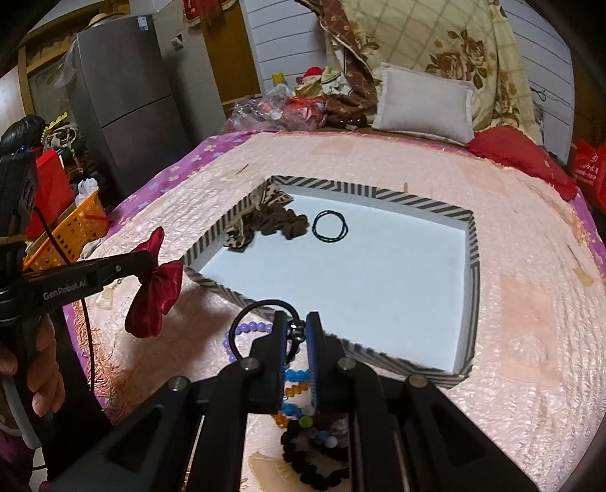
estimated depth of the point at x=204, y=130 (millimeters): 1506
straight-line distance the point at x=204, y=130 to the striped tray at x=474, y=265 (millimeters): 1870
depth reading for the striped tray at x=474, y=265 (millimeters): 193
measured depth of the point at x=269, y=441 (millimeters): 145
